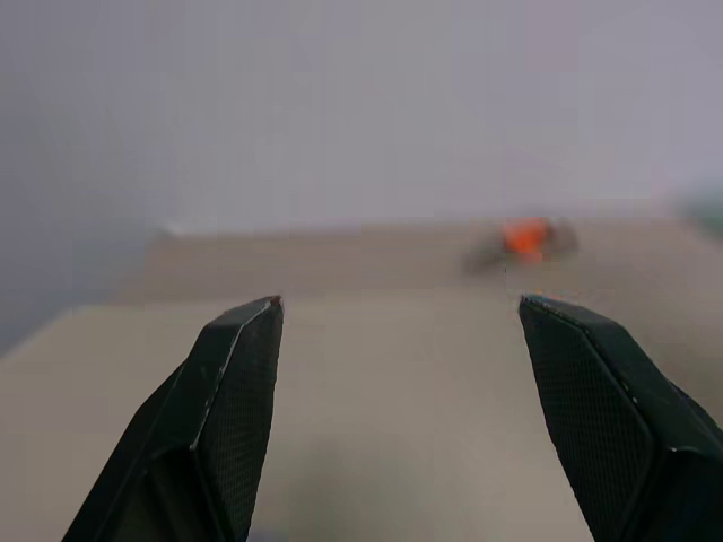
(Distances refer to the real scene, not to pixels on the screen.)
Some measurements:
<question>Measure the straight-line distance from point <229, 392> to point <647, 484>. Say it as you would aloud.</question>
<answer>sixty millimetres</answer>
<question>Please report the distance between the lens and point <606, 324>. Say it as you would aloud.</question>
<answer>seventy-five millimetres</answer>
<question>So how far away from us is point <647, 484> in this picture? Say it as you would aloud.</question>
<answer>fifty-eight millimetres</answer>
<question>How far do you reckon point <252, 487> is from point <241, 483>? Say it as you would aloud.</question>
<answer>seven millimetres</answer>
